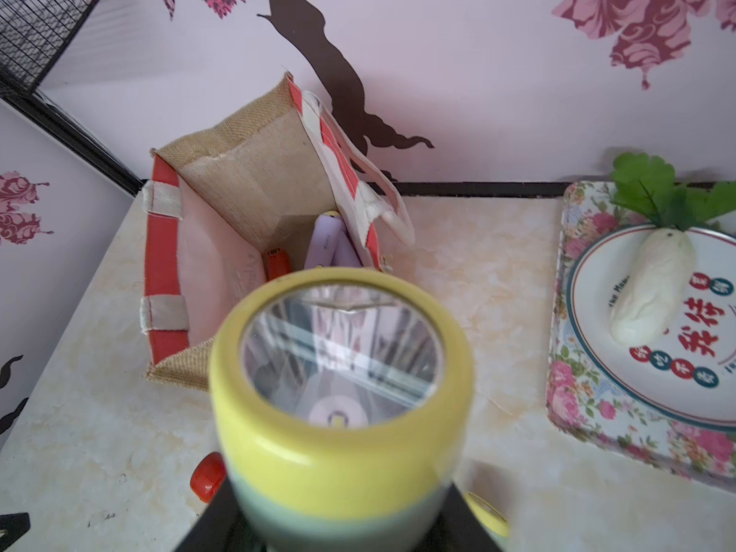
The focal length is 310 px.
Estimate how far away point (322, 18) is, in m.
0.373
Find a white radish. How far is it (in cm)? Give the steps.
Position in the image: (652, 282)
Opposite edges: (629, 346), (679, 230)
Apparent span = sqrt((679 - 629)^2 + (346 - 230)^2) = 126 px
Physical span: about 12.4 cm
Distance = focal length * physical span / apparent span = 310 * 12.4 / 126 = 30.5 cm
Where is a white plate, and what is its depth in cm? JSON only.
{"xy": [616, 374], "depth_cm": 33.1}
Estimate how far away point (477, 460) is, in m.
0.346
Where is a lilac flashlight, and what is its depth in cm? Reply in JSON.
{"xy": [326, 236], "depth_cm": 44.6}
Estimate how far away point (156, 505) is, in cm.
42.9
